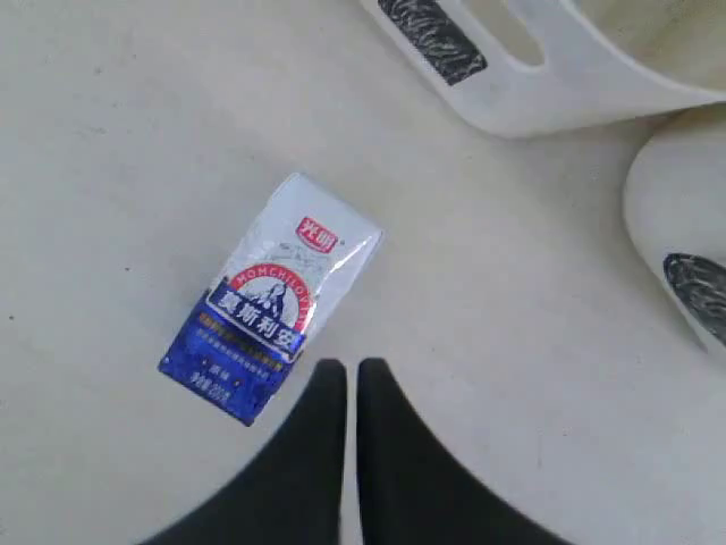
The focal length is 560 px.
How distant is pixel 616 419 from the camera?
29.9 centimetres

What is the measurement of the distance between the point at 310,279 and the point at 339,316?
0.176ft

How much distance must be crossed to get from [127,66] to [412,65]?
135mm

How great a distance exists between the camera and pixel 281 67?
271mm

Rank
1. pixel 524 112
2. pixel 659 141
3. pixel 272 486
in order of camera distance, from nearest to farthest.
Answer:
1. pixel 272 486
2. pixel 524 112
3. pixel 659 141

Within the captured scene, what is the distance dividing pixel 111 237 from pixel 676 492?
321mm

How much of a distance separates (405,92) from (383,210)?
60 millimetres

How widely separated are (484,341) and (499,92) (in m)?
0.130

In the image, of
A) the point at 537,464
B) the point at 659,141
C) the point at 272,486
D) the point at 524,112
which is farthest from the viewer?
the point at 537,464

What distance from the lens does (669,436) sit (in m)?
0.303

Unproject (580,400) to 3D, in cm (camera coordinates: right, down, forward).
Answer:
(11.5, 7.9, 29.6)

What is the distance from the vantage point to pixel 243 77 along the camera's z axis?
269mm

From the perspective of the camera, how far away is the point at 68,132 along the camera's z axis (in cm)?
26.0

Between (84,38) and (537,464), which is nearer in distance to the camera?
(84,38)

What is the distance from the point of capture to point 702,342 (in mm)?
300

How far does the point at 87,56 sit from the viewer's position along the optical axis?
10.24 inches

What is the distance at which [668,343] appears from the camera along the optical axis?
30.1 cm

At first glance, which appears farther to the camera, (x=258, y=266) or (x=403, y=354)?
(x=403, y=354)

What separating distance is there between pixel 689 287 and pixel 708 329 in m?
0.030

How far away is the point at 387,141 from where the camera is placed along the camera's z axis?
0.279 metres

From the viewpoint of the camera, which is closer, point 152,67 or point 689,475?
point 152,67

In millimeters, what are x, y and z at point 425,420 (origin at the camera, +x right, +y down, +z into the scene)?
(33, 88, 287)

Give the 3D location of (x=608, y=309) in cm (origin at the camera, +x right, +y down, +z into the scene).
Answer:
(13.0, 3.2, 29.6)
